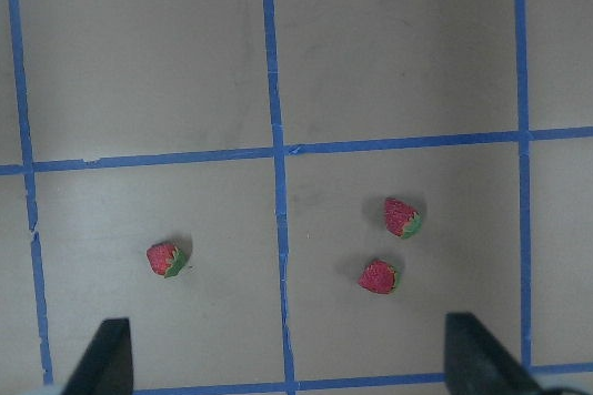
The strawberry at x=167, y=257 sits 33.6 centimetres from the gripper's fingertips.
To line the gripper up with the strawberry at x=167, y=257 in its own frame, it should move 8.9 centimetres to the left and 8.3 centimetres down.
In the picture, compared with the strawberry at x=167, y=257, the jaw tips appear lower.
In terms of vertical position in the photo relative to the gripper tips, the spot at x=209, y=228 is further up.
